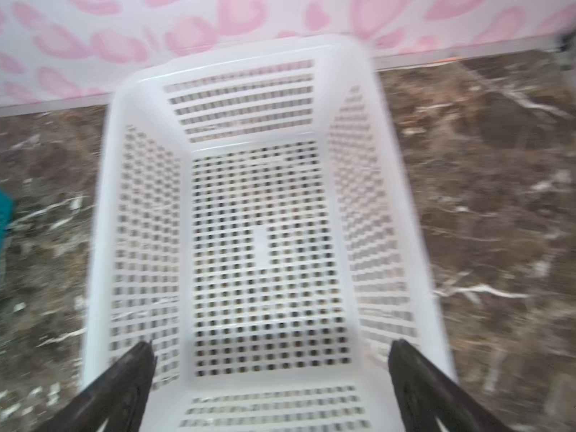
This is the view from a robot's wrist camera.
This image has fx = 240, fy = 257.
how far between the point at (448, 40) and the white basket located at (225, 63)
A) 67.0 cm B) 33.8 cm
B)
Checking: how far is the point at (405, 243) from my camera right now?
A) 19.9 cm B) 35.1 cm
A)
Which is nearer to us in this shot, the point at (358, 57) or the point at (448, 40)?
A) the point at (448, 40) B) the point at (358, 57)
B)
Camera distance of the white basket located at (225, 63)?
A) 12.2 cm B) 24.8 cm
B)
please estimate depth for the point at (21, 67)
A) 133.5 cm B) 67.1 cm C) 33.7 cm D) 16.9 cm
C)
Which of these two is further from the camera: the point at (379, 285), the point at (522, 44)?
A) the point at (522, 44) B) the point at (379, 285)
A)
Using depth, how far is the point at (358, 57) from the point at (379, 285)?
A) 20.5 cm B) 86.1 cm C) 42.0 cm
A)
